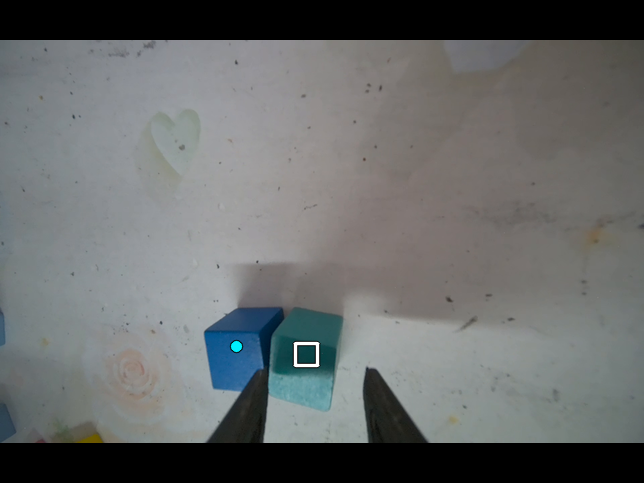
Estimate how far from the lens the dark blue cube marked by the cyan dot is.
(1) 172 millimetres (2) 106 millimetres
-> 2
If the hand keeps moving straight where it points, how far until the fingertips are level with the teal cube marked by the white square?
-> 7 millimetres
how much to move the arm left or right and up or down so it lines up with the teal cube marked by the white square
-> 3 millimetres left, 7 millimetres up
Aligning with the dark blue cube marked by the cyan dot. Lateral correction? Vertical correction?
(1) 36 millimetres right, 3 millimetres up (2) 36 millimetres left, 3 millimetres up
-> 2
